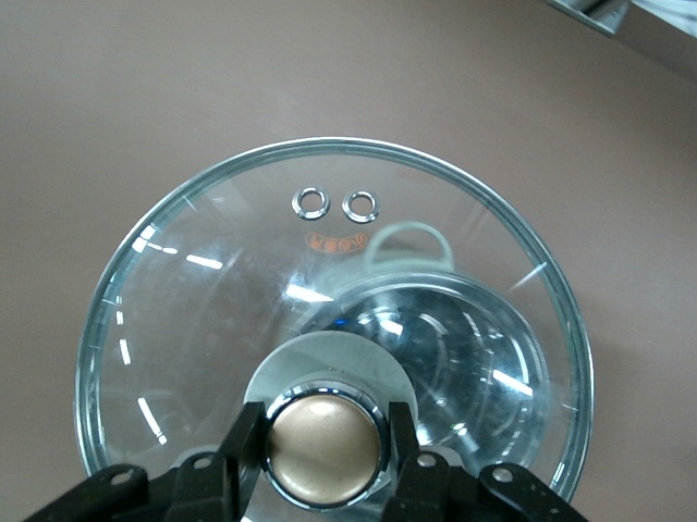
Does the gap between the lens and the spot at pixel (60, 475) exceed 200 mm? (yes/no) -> Yes.
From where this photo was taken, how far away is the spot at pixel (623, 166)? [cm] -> About 47.1 cm.
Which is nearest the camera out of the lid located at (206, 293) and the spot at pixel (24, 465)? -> That would be the lid located at (206, 293).
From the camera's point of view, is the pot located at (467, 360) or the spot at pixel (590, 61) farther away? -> It would be the spot at pixel (590, 61).
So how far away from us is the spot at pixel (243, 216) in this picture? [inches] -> 8.2 in from the camera.
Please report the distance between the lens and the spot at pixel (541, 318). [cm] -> The spot at pixel (541, 318) sits about 20.9 cm away.
